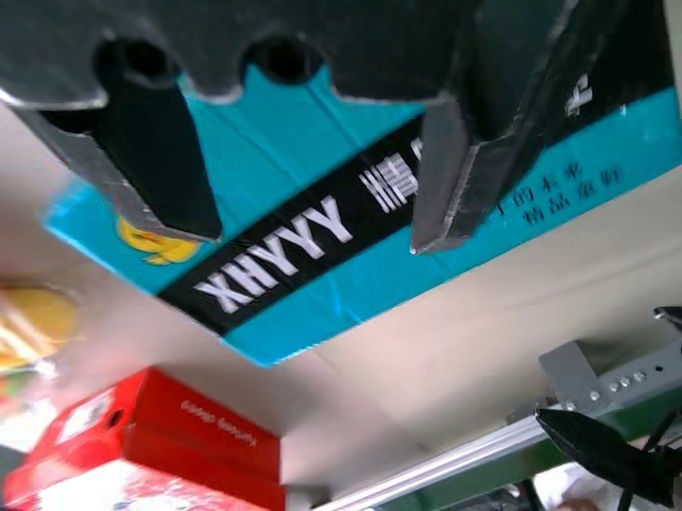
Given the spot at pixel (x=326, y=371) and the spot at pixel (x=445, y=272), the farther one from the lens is the spot at pixel (x=326, y=371).
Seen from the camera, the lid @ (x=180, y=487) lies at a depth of 36.3 cm.
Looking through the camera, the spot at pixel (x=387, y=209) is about 18.5 cm away.
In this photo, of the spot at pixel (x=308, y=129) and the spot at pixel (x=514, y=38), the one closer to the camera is the spot at pixel (x=514, y=38).
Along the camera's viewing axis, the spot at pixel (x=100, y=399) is 38.9 cm out.
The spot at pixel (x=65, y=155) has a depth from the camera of 6.5 cm.
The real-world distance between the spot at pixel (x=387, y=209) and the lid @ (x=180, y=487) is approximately 32.7 cm.
